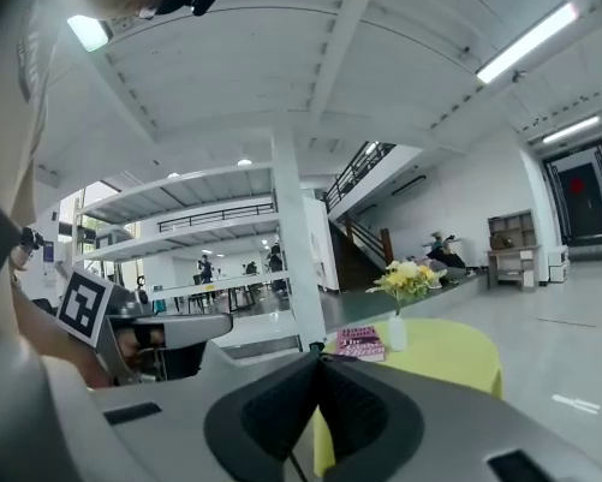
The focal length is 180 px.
The z-distance from the camera to the surface at (397, 100) is 1.9 m.
Depth-wise, of the vase seen at (397, 332) and the surface at (470, 194), the nearer is the vase seen at (397, 332).
Of the surface at (361, 109) and the surface at (314, 327), the lower depth value goes to the surface at (314, 327).
The camera's distance to the surface at (381, 305) comes out to 2.3 m.
In camera coordinates, the surface at (218, 197) has a depth of 1.8 m.
The camera's distance to the surface at (425, 188) comes out to 4.0 m.
Taking depth into account, the surface at (397, 100) and the vase seen at (397, 332) are 2.7 m apart.
